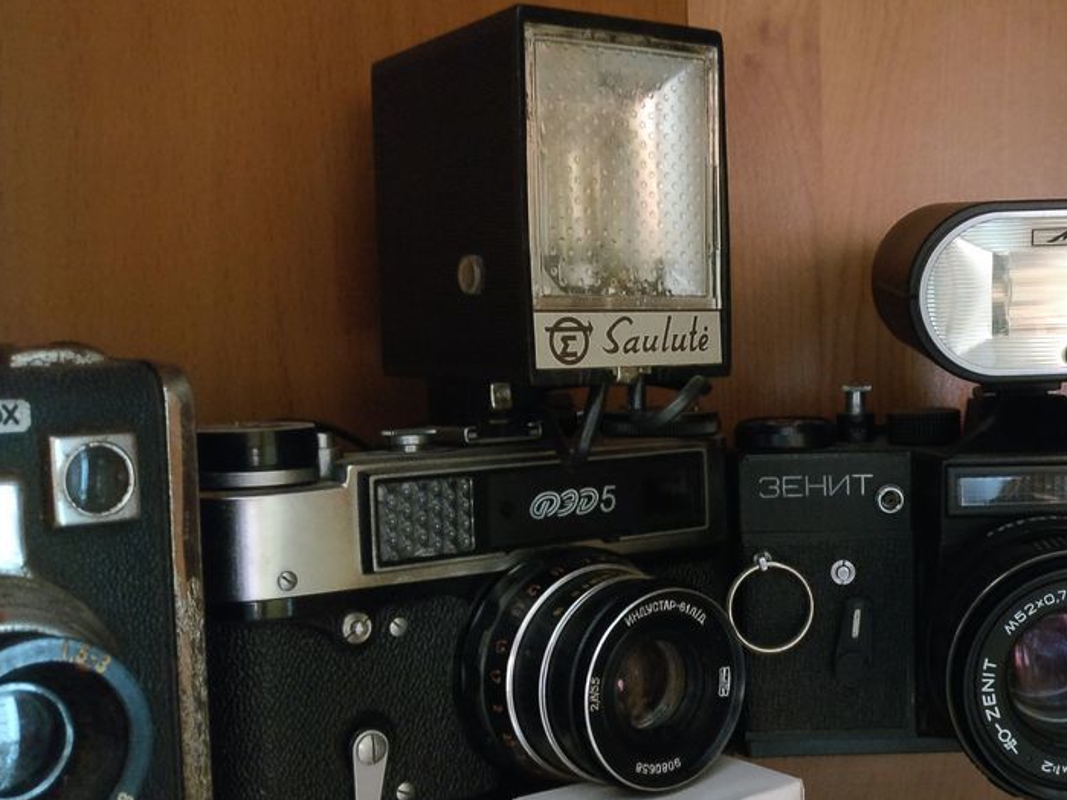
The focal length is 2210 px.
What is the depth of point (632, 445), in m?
0.522
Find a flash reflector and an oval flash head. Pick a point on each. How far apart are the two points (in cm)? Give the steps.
Flash reflector: at (553, 202), depth ≈ 49.2 cm
Oval flash head: at (1058, 286), depth ≈ 55.0 cm
Difference in the image plane ≈ 12.2 cm
Depth difference = 55.0 - 49.2 = 5.8 cm
Distance = √(difference in the image plane² + depth difference²) = √(12.2² + 5.8²) = 13.5 cm
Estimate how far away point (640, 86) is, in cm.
50.4
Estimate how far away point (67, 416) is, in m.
0.397
